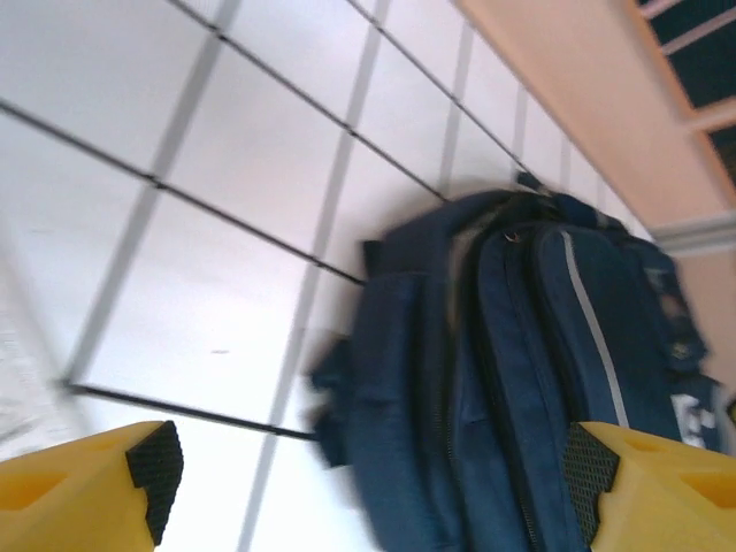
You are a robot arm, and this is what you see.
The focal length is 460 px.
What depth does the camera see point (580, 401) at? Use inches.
10.6 in, roughly.
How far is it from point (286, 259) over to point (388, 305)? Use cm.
approx 6.5 cm
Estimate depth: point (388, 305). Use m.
The depth is 0.253 m.
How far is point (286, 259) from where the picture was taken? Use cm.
It's roughly 26.4 cm from the lens.
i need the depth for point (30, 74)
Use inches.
7.6 in, roughly.
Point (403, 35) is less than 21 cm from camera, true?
no
